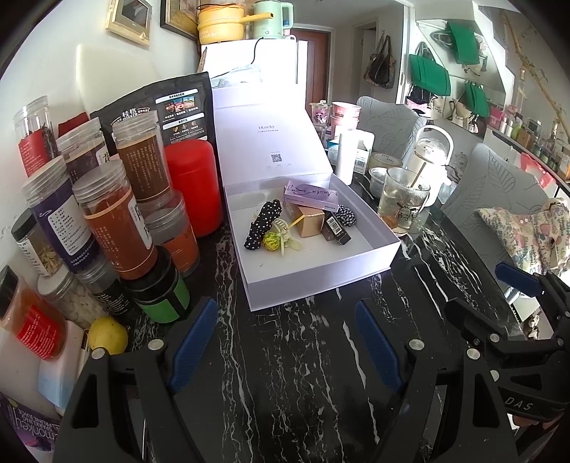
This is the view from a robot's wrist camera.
- Of the red canister at (191, 160) and the purple carton at (298, 193), which lies nearer to the camera?
[A] the red canister [B] the purple carton
- [A]
- How far does the purple carton at (298, 193) extend at its longest?
[A] 8.9 cm [B] 2.8 cm [C] 5.0 cm [D] 1.5 cm
- [A]
- Taking depth into account, what's the distance between the purple carton at (298, 193) and the red canister at (191, 160)?
[A] 9.4 cm [B] 31.6 cm [C] 17.2 cm
- [C]
